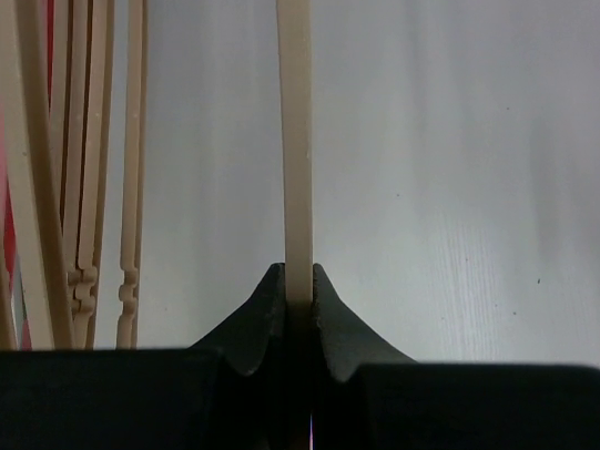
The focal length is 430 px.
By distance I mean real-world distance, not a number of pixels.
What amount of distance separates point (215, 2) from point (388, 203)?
31.7cm

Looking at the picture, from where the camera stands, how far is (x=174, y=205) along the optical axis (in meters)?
0.508

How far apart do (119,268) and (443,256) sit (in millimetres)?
381

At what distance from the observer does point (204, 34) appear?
51.2 centimetres

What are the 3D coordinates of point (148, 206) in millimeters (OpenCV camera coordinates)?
(-179, -22, 507)

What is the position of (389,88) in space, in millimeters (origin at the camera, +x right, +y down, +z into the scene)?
(107, -163, 514)

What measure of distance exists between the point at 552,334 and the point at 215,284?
40.1 cm

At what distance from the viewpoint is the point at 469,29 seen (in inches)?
20.33

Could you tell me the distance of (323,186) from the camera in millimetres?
511

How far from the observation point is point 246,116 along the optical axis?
1.676 ft

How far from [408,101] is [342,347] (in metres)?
0.481

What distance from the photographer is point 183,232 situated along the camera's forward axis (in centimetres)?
50.8

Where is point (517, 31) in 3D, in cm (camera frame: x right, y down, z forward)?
(26.2, -23.3, 51.7)

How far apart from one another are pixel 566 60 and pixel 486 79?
0.100m

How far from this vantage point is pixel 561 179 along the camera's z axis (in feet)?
1.689

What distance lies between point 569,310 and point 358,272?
25.4 centimetres

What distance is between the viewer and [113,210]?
0.507 meters

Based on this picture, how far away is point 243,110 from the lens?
0.511 m
